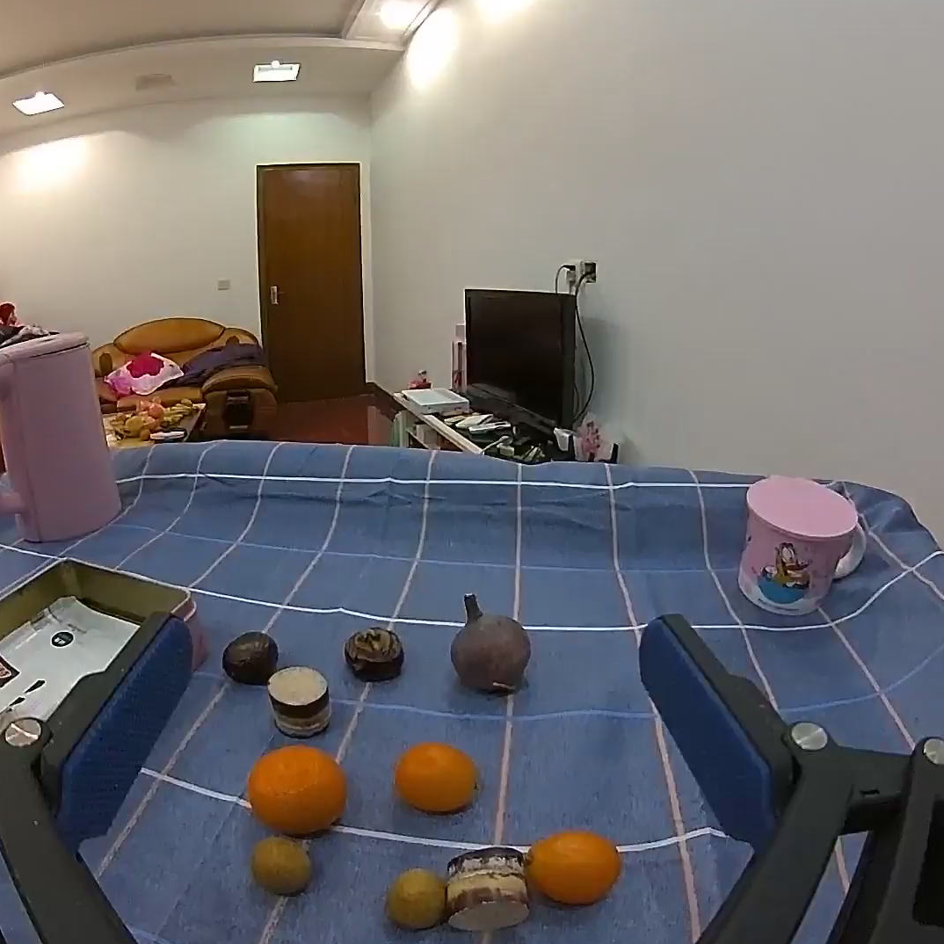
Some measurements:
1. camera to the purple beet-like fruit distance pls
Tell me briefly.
302 millimeters or so.
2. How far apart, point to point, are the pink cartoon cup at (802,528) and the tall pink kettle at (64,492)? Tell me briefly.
697 millimeters
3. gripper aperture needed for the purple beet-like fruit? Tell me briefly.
47 millimeters or so.
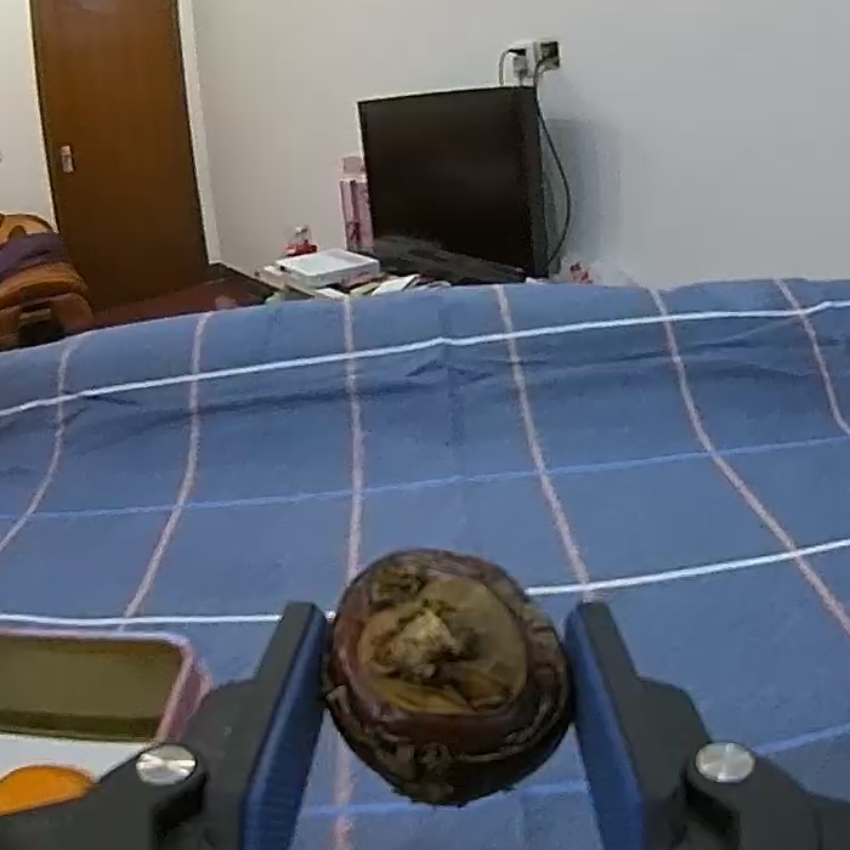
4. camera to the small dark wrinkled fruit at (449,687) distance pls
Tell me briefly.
102 millimeters or so.
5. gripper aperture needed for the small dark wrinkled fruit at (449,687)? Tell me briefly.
35 millimeters or so.
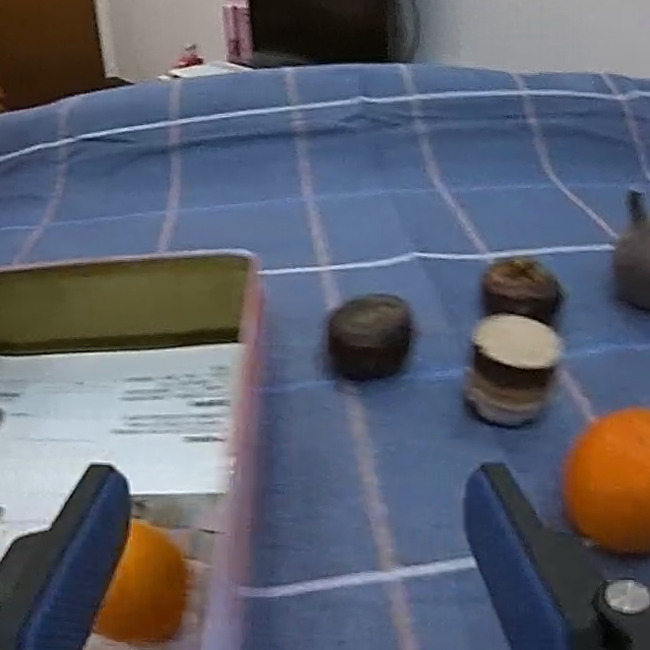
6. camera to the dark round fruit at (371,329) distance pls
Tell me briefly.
240 millimeters or so.
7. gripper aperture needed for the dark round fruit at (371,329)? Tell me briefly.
33 millimeters or so.
